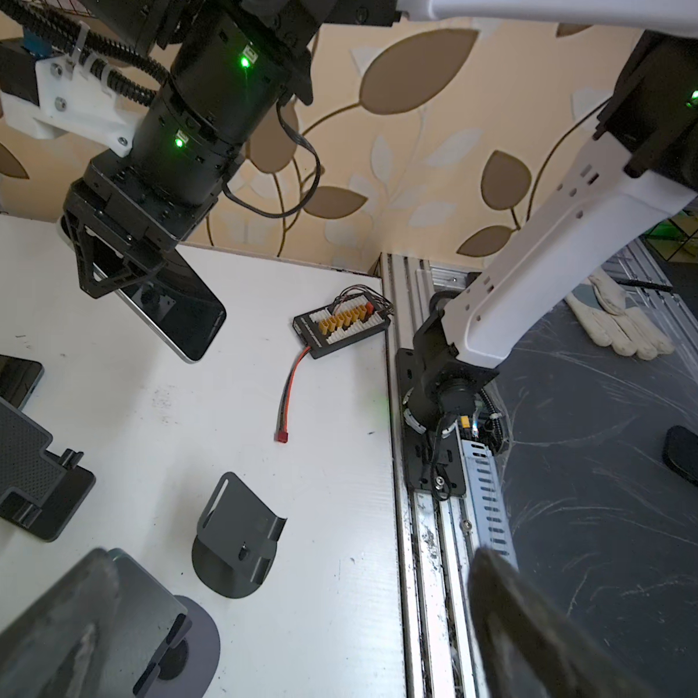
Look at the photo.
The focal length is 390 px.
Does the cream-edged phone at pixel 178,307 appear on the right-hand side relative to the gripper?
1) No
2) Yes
1
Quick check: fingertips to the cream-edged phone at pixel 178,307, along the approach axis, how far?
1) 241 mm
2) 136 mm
1
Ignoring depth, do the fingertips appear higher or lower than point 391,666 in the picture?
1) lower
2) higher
2
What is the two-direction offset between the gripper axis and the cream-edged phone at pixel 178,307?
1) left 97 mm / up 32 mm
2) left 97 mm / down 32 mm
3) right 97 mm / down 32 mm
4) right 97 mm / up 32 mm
2
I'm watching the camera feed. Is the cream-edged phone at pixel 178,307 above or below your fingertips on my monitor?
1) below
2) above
2
